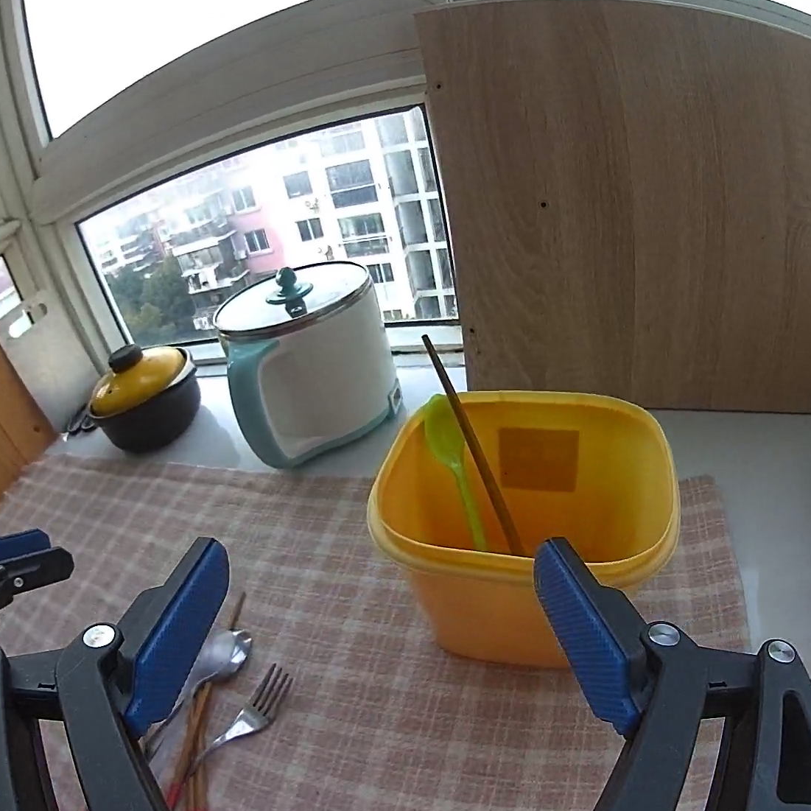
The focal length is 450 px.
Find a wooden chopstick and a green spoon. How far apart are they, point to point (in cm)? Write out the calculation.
Wooden chopstick: pixel (494, 490), depth ≈ 24.8 cm
Green spoon: pixel (441, 430), depth ≈ 25.3 cm
Offset in the image plane ≈ 4.5 cm
Depth offset = 25.3 - 24.8 = 0.5 cm
Distance = √(offset in the image plane² + depth offset²) = √(4.5² + 0.5²) = 4.5 cm
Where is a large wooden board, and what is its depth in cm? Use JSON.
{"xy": [678, 197], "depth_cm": 30.1}
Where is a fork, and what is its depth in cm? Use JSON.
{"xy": [261, 709], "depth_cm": 25.7}
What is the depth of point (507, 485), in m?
0.282
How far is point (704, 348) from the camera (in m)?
0.359
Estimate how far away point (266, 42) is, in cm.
34.6
